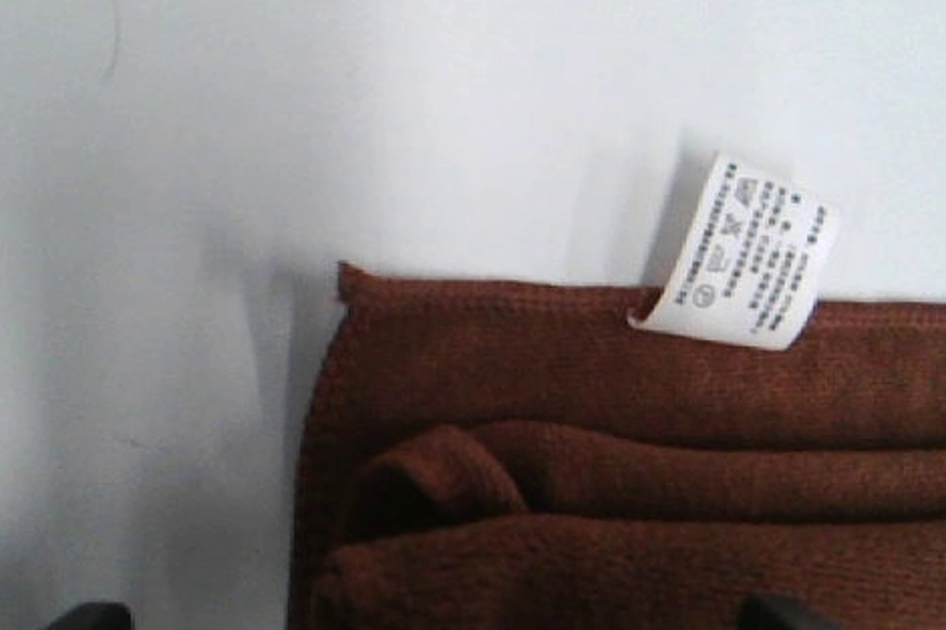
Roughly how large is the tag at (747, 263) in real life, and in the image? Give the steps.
True span ≈ 2.8 cm
Edges: (706, 340), (791, 184)
Apparent span = √((791 - 706)² + (340 - 184)²) = 178 px
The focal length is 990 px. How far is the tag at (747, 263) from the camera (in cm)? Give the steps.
Distance = focal length × true span / apparent span = 990 × 2.8 / 178 = 15.6 cm
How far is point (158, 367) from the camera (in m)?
0.139
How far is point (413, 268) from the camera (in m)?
0.152
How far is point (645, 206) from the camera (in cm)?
16.5
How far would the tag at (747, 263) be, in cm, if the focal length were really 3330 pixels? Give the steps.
Distance = focal length × true span / apparent span = 3330 × 2.8 / 178 = 52.4 cm
